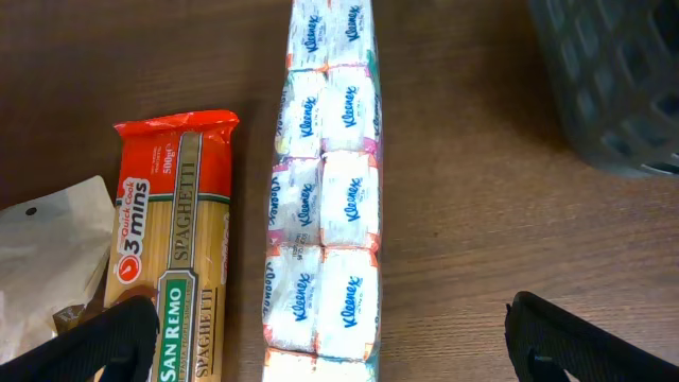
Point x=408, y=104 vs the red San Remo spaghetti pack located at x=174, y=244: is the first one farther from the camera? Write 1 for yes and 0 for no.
1

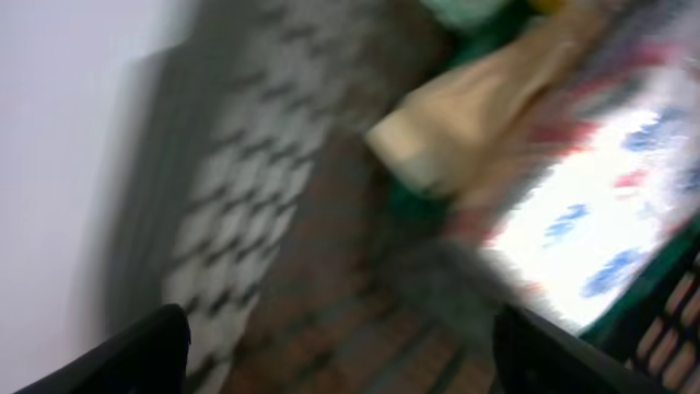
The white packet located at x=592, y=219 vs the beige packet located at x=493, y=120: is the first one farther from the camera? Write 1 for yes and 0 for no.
0

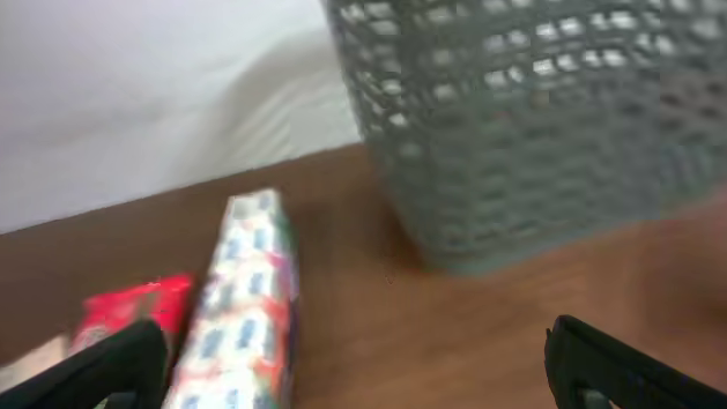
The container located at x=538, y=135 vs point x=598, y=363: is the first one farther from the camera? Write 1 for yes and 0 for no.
1

